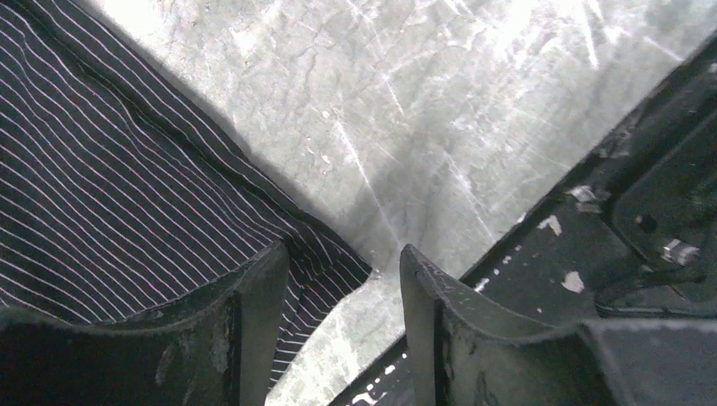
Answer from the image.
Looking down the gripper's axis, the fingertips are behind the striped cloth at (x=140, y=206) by 1.3 centimeters.
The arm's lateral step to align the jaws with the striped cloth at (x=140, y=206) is 8.4 centimeters to the left.
